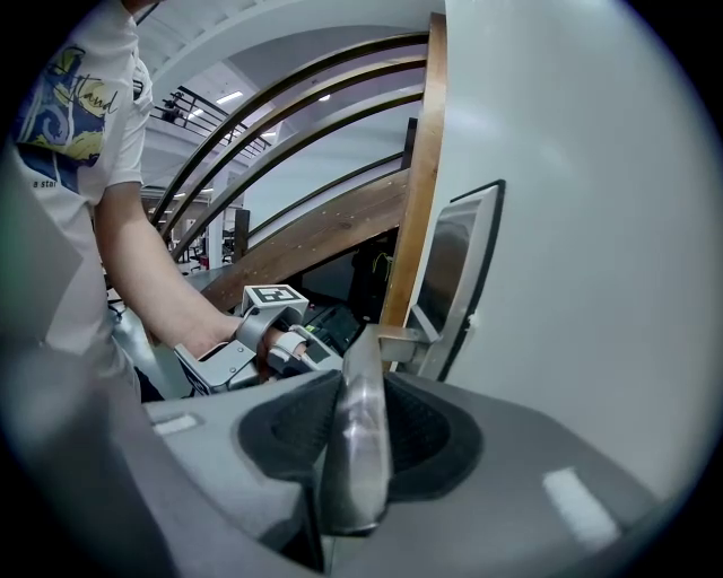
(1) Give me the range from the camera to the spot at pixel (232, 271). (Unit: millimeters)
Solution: Around 764 mm.
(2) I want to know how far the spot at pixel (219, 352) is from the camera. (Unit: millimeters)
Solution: Around 112 mm.
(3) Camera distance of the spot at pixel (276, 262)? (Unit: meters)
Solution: Around 0.719 m.
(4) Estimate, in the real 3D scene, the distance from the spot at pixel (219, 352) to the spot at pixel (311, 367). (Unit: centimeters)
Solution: Around 8.0 cm.
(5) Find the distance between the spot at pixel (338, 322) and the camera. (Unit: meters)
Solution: Around 0.818 m.
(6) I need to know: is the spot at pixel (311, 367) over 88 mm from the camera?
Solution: Yes.
